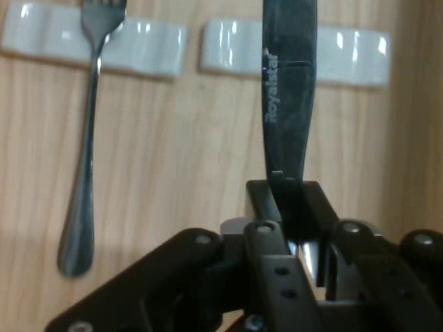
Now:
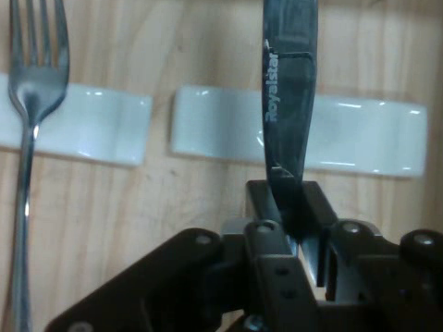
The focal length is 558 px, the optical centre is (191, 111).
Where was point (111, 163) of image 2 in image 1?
[156, 77]
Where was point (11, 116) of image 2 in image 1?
[82, 39]
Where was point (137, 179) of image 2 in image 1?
[174, 90]
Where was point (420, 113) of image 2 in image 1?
[386, 39]
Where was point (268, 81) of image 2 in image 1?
moved
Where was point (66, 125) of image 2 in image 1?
[123, 46]
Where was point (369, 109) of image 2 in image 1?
[348, 36]
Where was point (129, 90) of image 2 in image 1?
[170, 23]
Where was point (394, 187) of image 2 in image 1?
[367, 97]
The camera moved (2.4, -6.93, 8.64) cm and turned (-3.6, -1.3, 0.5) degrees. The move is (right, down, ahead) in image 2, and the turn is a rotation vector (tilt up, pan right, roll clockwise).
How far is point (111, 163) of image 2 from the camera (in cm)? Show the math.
Same point in image 1: (156, 77)
Lens distortion: small
With the camera's turn undone = (156, 77) rotated by (3.6, 1.3, -0.5) degrees = (168, 42)
Parallax in y = 42 - 163 = -121 px
Pixels from centre = 42 - 111 = -69 px
Depth = (focal length * move down - pixels from centre * move ahead) / parallax = (558 * (-6.93) - (-69) * 8.64) / (-121) = (-3866.94 - (-596.16)) / (-121) = -3270.78 / (-121) = 27.0 cm
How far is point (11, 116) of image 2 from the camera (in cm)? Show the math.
Same point in image 1: (82, 39)
Lens distortion: small
With the camera's turn undone = (82, 39) rotated by (3.6, 1.3, -0.5) degrees = (93, 4)
Parallax in y = 4 - 116 = -112 px
Pixels from centre = 4 - 111 = -107 px
Depth = (focal length * move down - pixels from centre * move ahead) / parallax = (558 * (-6.93) - (-107) * 8.64) / (-112) = (-3866.94 - (-924.48)) / (-112) = -2942.46 / (-112) = 26.3 cm
